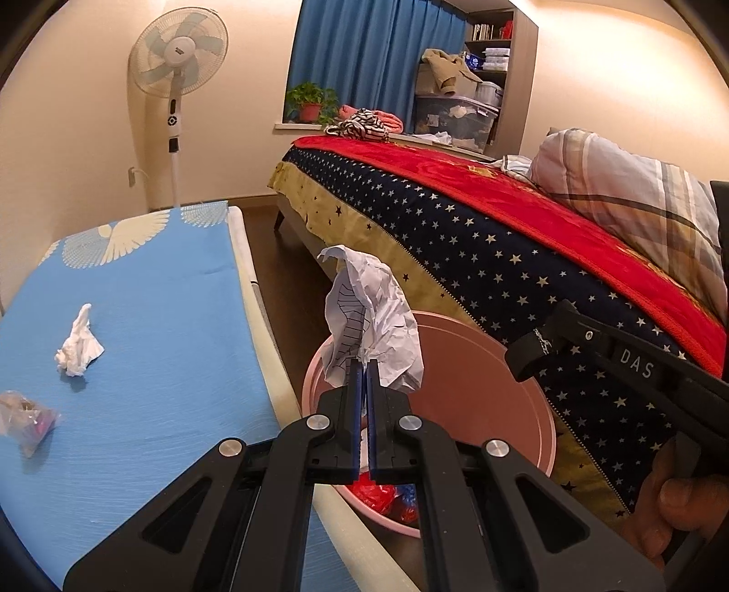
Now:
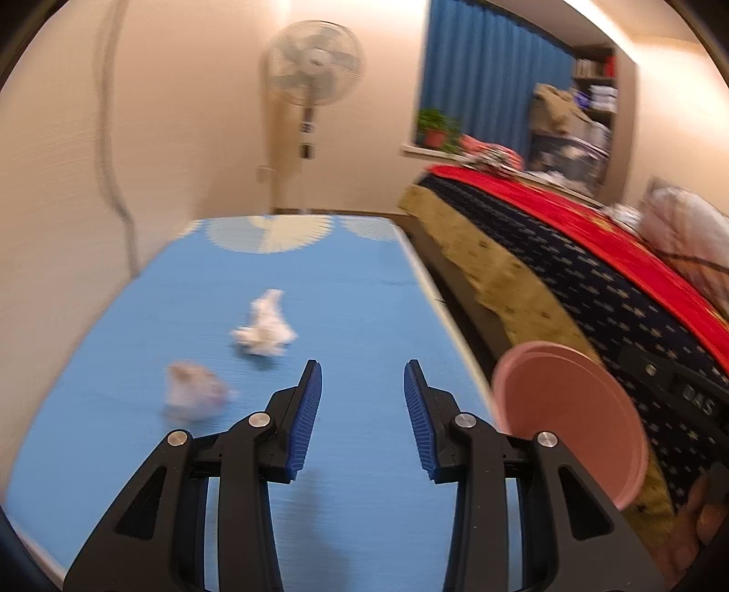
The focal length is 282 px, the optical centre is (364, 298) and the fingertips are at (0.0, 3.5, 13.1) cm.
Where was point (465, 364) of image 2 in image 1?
[258, 353]
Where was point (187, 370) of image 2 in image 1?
[6, 403]
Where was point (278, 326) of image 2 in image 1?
[79, 344]
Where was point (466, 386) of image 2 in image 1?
[255, 381]
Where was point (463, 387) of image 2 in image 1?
[252, 383]
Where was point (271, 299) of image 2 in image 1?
[81, 315]
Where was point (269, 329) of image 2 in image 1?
[68, 349]
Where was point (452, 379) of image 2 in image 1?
[246, 375]
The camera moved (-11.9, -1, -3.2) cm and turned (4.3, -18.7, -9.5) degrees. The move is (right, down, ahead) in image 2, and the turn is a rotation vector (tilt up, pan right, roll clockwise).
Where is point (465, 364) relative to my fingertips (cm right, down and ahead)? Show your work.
Match in image 1: (258, 353)
Lens distortion: too large to triangulate
Depth by eye ~ 25.9 cm
Right of the camera ~ 9.9 cm
Down from the camera ~ 6.5 cm
Offset = (right, down, depth) - fingertips = (9.9, 6.5, 25.9) - (0.0, 3.5, 13.1) = (9.9, 3.0, 12.8) cm
Between the fingers? no
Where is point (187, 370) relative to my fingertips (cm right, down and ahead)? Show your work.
Match in image 1: (6, 403)
Lens distortion: too large to triangulate
Depth by eye ~ 16.3 cm
Right of the camera ~ -12.3 cm
Down from the camera ~ 5.0 cm
Offset = (right, down, depth) - fingertips = (-12.3, 5.0, 16.3) - (0.0, 3.5, 13.1) = (-12.3, 1.5, 3.2) cm
Between the fingers? no
